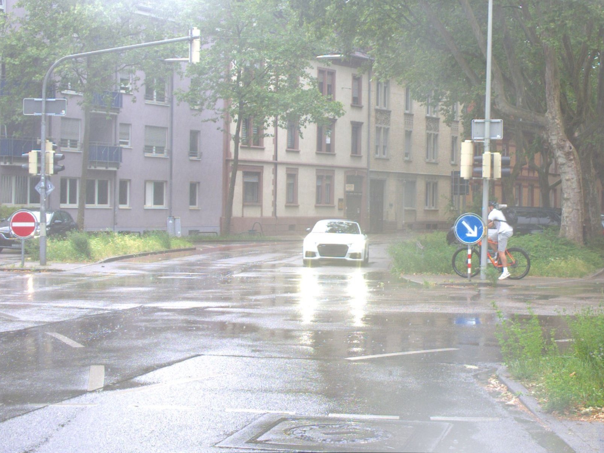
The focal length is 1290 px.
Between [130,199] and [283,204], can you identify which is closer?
[130,199]

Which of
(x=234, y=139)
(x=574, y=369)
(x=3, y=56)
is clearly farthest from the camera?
(x=234, y=139)

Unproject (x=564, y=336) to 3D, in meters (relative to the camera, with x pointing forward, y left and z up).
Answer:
(11.77, -2.40, -1.00)

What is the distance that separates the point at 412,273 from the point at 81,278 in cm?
809

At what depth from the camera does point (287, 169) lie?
254 feet

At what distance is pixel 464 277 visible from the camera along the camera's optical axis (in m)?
27.6

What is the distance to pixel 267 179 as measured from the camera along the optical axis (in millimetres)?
76198

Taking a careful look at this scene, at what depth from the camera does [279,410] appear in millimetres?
9465

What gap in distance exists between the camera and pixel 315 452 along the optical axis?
7.89m

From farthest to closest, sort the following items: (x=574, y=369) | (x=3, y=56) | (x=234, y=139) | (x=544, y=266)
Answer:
(x=234, y=139), (x=3, y=56), (x=544, y=266), (x=574, y=369)

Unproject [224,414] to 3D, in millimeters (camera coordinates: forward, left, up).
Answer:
(9128, 545, -1315)

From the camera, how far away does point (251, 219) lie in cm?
7415

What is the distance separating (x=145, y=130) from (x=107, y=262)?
3284 centimetres

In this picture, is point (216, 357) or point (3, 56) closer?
point (216, 357)

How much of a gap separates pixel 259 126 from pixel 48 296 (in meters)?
38.8

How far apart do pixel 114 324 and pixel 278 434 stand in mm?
22369

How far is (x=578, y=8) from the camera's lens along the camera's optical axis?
111 ft

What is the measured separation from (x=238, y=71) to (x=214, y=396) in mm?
55161

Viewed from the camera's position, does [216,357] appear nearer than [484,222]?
Yes

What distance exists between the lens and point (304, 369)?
11639mm

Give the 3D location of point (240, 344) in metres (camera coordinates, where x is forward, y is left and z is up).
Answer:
(13.45, 0.64, -1.22)

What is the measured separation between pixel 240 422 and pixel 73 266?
2164 centimetres

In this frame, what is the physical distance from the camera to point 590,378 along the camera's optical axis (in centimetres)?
1054
